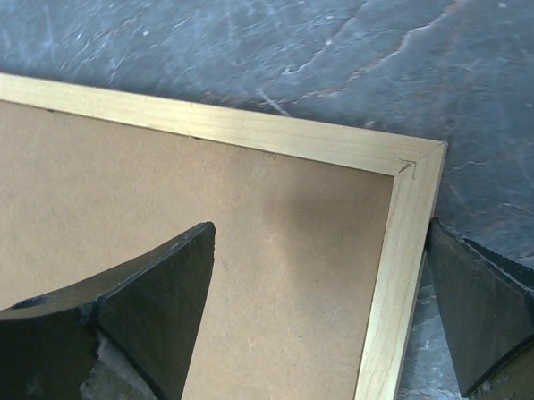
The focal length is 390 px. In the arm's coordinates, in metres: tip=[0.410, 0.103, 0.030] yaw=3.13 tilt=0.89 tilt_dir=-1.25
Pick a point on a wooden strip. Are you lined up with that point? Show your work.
Wooden strip: at (366, 149)
Where the gripper would land if lowered vertically: (333, 224)
Error right in the picture ≈ 0.015 m
Error up in the picture ≈ 0.031 m
Picture right, in the arm's axes = (cos(yaw), sin(yaw)) = (cos(3.13), sin(3.13)) = (-1.000, 0.012)
Picture up, in the arm's axes = (-sin(yaw), cos(yaw)) = (-0.012, -1.000)
Move = error right × picture right + error up × picture up = 0.015 × (-1.000, 0.012) + 0.031 × (-0.012, -1.000) = (-0.015, -0.031) m
Target = tip + move = (0.410, 0.103) + (-0.015, -0.031) = (0.395, 0.072) m
Length of the move = √((-0.015)² + (-0.031)²) = 0.034 m
Lined up (within 0.02 m)? 0.034 ≥ 0.02, so no
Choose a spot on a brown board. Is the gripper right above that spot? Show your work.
Brown board: at (73, 189)
Where the gripper would land if lowered vertically: (333, 224)
Error right in the picture ≈ -0.157 m
Error up in the picture ≈ 0.010 m
Picture right, in the arm's axes = (cos(yaw), sin(yaw)) = (cos(3.13), sin(3.13)) = (-1.000, 0.012)
Picture up, in the arm's axes = (-sin(yaw), cos(yaw)) = (-0.012, -1.000)
Move = error right × picture right + error up × picture up = -0.157 × (-1.000, 0.012) + 0.010 × (-0.012, -1.000) = (0.157, -0.012) m
Target = tip + move = (0.410, 0.103) + (0.157, -0.012) = (0.567, 0.091) m
Length of the move = √(0.157² + (-0.012)²) = 0.157 m
Lined up (within 0.02 m)? 0.157 ≥ 0.02, so no
